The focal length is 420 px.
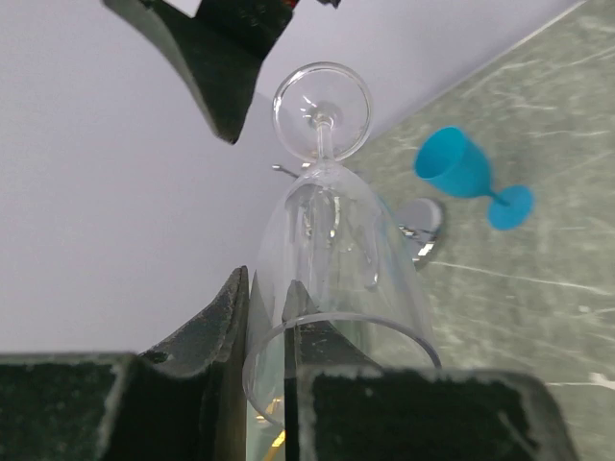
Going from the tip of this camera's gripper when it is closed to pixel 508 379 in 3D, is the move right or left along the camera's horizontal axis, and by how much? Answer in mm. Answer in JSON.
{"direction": "right", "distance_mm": 29}

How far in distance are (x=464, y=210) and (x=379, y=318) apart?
0.66 m

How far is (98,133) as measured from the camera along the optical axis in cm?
79.5

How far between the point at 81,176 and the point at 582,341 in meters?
0.82

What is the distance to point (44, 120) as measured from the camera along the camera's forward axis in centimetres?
74.5

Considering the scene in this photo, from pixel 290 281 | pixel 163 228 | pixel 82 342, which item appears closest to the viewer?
pixel 290 281

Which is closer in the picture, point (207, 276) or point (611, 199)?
point (611, 199)

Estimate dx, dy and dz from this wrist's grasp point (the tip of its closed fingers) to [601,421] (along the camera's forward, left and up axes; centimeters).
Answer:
(28.6, -31.4, -17.8)

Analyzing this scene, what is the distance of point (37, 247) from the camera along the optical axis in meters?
0.68

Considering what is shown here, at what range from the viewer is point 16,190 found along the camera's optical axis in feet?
2.25

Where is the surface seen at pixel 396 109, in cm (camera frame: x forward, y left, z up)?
(102.9, -21.7, 29.9)

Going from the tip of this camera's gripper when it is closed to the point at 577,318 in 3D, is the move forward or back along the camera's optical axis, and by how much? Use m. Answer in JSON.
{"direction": "forward", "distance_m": 0.346}

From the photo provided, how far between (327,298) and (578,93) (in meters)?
0.69

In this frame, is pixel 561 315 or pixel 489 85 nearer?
pixel 561 315

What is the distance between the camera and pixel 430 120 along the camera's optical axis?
35.36 inches

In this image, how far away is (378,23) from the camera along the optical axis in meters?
0.84

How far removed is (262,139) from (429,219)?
0.47m

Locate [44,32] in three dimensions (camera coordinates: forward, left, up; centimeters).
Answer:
(78.5, 51.5, 38.9)

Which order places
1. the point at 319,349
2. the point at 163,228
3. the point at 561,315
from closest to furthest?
the point at 319,349
the point at 561,315
the point at 163,228

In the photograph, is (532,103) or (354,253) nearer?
(354,253)

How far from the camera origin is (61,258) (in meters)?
0.70

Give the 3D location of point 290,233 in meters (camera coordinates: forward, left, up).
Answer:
(0.135, 0.006, -0.001)

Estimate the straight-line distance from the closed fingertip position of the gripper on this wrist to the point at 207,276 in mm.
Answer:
721

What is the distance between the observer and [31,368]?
0.03 meters

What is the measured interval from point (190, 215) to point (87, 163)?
21.7cm

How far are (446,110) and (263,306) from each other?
85.8 centimetres

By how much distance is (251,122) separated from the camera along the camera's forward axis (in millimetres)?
1017
